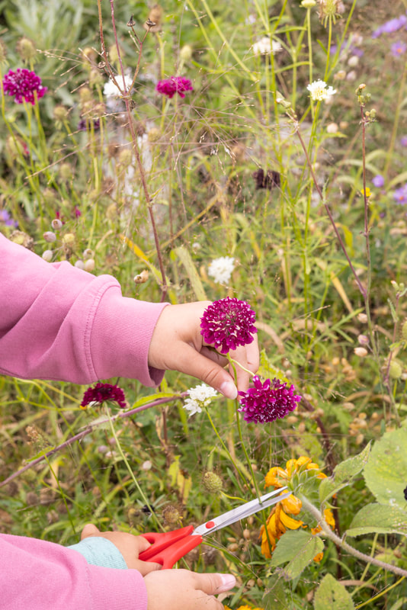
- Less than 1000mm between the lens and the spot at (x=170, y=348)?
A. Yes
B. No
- A. Yes
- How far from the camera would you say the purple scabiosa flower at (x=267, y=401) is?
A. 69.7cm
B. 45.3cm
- A. 69.7cm
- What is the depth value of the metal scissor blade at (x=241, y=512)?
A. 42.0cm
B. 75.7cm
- B. 75.7cm
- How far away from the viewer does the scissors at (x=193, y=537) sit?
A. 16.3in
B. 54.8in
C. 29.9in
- C. 29.9in
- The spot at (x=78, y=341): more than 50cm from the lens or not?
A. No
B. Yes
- B. Yes
